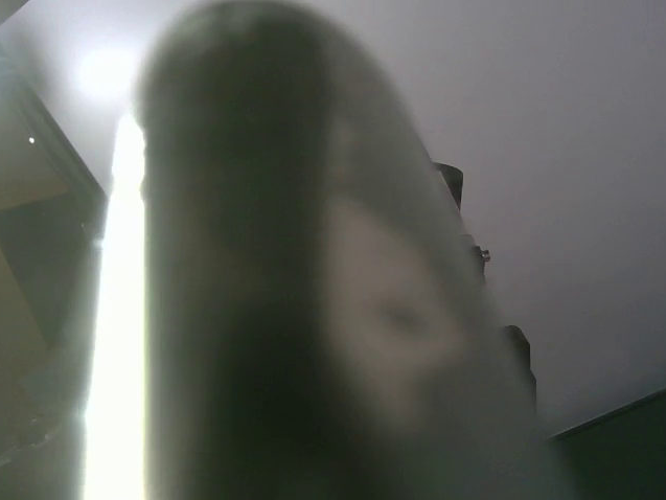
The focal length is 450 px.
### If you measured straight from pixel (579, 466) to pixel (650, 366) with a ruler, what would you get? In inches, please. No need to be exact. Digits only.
8

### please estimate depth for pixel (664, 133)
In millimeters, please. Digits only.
574

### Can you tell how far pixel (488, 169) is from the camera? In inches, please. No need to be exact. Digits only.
25

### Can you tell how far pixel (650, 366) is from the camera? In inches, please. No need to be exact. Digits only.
26

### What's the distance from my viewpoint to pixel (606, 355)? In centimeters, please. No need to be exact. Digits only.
66

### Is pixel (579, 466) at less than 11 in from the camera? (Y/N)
N

